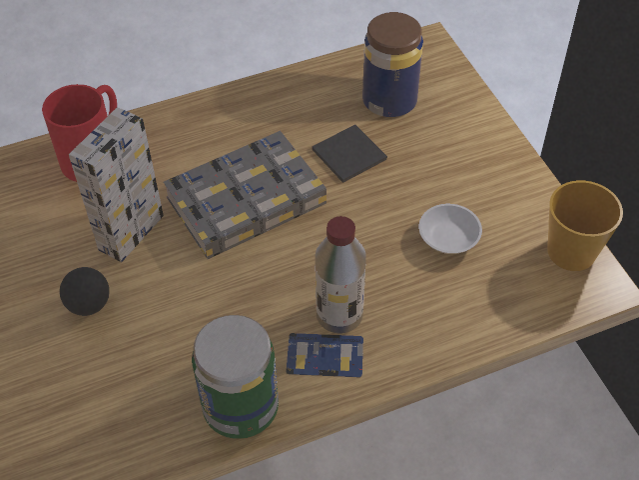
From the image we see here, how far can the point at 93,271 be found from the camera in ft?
3.693

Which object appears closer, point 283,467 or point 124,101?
point 283,467

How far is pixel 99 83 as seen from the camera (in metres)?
2.438

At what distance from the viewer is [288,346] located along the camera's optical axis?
3.678 feet

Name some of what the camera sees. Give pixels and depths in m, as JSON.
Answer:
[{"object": "bottle", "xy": [339, 277], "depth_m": 1.043}, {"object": "card", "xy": [324, 355], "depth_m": 1.112}]

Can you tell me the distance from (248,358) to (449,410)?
98.9cm

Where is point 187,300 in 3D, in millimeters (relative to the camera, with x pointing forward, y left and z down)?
(1161, 158, 72)

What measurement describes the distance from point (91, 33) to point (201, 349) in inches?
69.90

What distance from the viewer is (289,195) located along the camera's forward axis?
1.220m

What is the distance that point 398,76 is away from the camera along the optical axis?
1277 mm

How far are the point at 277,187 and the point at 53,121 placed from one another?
11.88 inches

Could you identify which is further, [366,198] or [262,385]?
[366,198]

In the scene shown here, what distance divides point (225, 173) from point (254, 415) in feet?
1.170

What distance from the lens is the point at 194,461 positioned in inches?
40.75

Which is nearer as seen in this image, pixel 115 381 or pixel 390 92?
pixel 115 381

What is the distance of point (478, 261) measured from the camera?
119.3 centimetres

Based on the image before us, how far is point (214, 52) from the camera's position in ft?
8.218

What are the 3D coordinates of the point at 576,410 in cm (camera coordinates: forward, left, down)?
(187.5, -49.5, 32.8)
